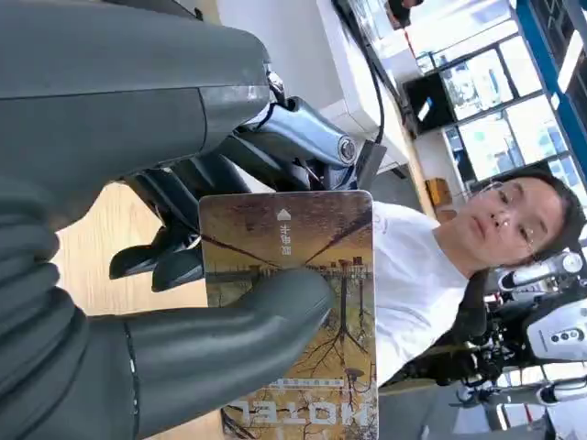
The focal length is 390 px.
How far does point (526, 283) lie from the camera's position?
4.977 feet

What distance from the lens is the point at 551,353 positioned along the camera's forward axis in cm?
140.5

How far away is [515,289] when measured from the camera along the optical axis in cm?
155.0

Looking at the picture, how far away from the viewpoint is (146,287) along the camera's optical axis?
403 millimetres

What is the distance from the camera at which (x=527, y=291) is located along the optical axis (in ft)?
5.105

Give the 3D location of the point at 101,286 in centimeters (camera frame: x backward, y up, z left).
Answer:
(-36.3, -6.0, 17.0)

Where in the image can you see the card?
[316,240]

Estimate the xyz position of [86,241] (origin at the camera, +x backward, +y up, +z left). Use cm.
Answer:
(-36.5, -1.9, 18.3)

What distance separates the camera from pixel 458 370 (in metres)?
1.634

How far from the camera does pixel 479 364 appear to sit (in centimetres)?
156.9

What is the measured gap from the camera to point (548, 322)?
4.616 ft
